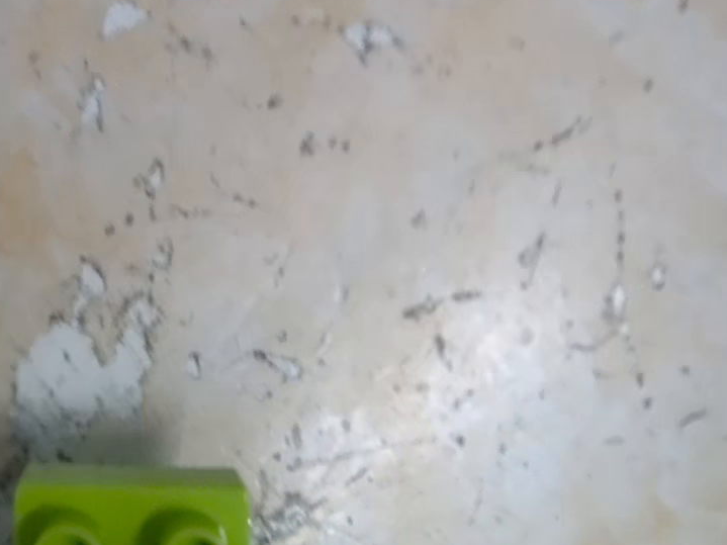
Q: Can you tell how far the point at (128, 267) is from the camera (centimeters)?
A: 11.1 cm.
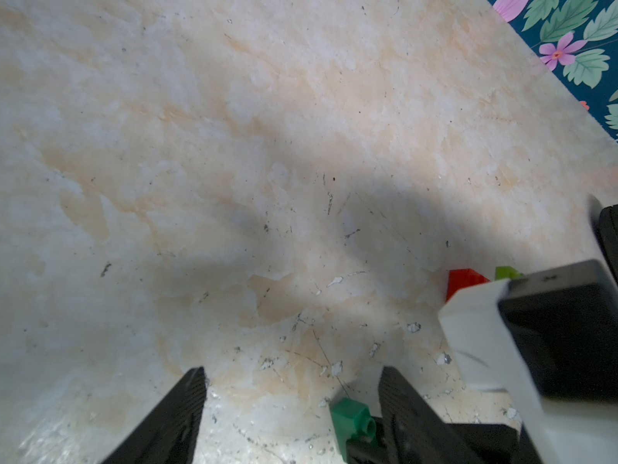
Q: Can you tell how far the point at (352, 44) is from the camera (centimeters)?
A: 25.1 cm.
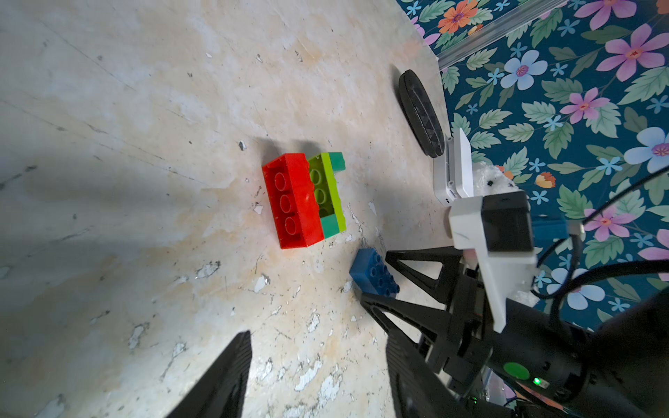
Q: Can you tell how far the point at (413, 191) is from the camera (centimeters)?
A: 39.6 cm.
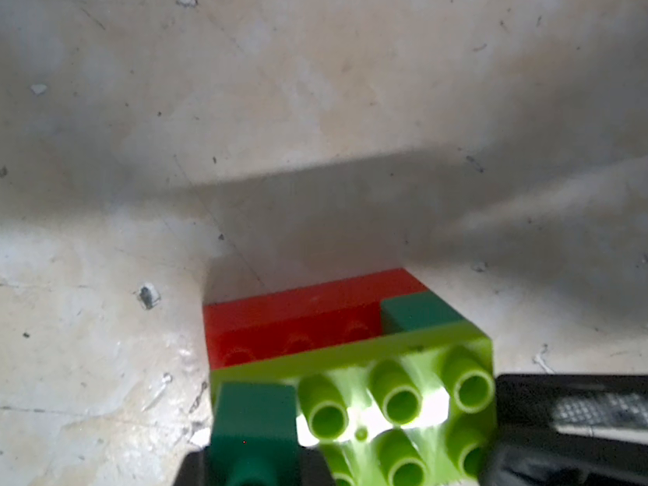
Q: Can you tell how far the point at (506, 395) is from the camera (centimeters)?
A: 13.0 cm.
